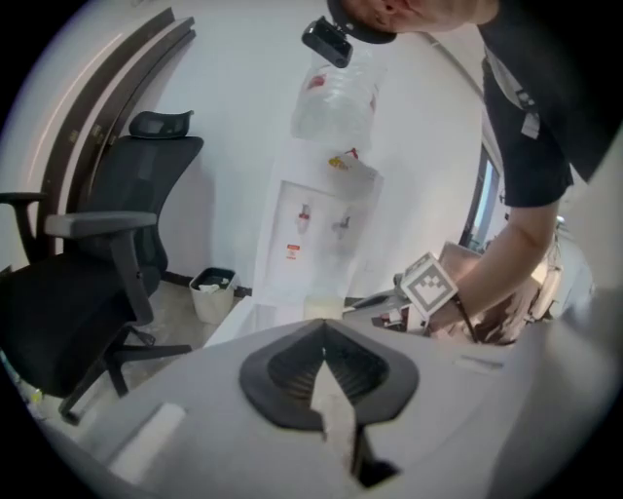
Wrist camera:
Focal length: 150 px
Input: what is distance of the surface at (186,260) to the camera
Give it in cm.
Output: 65 centimeters
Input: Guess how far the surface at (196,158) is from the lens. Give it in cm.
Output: 52 centimeters
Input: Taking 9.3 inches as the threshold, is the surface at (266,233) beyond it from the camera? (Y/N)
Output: Y
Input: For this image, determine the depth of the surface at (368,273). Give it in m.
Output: 0.95 meters
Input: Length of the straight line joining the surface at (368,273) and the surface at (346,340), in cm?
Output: 94 centimeters
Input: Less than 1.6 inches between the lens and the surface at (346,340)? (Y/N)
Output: N
